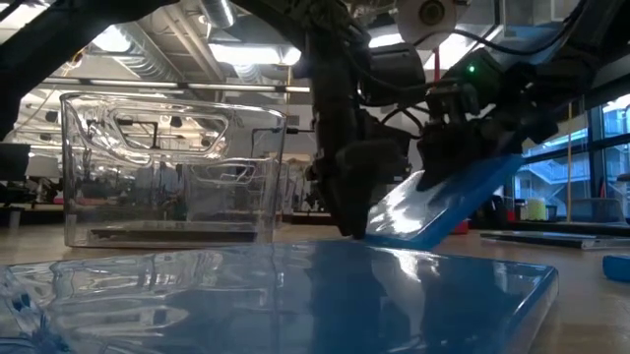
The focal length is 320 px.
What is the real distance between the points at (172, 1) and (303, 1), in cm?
19.7
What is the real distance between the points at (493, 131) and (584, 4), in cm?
22.3
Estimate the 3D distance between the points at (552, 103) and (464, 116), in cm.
14.1
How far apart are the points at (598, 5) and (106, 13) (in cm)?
60.5
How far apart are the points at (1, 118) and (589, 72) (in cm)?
70.0
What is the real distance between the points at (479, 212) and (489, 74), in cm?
17.7
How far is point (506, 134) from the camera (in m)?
0.37
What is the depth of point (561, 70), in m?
0.38
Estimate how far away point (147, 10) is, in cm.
42.5
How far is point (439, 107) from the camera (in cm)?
38.2
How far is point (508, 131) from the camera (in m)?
0.38
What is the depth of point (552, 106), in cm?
41.3
